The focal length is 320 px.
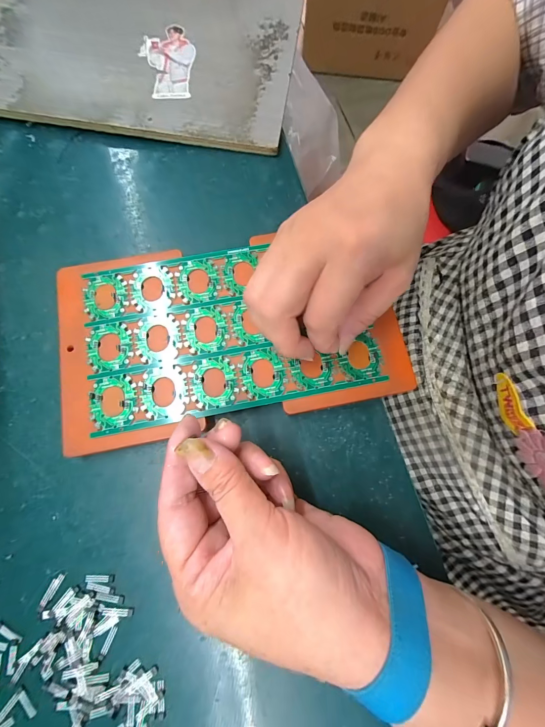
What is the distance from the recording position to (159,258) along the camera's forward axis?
9.38 inches

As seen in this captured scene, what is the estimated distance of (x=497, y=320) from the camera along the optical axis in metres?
0.195

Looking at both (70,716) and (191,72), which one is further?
(191,72)

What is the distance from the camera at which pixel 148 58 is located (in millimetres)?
293

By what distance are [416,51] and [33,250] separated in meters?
1.609

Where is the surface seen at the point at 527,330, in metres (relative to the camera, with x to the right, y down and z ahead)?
(0.134, -0.017, 0.166)

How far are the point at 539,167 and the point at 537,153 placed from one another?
1.1cm

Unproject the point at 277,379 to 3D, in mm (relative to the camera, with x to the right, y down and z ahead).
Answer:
(3, 11, 216)

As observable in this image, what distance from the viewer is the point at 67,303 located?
9.07 inches

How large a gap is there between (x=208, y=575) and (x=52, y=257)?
0.849ft

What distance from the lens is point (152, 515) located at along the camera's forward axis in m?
0.206

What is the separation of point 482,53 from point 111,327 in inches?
12.64

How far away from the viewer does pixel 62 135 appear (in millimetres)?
283

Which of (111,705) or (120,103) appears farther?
(120,103)

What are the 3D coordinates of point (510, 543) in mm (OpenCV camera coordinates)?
(173, 131, 229)

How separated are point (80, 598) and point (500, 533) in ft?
0.944

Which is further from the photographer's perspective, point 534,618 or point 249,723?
point 534,618

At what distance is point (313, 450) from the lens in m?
0.219

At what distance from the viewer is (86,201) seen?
0.268 metres

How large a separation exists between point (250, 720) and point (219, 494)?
154mm

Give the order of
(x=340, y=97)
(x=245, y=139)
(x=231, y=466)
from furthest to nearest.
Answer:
(x=340, y=97) > (x=245, y=139) > (x=231, y=466)

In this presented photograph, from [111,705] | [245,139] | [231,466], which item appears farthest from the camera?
[245,139]

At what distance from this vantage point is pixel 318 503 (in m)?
0.210
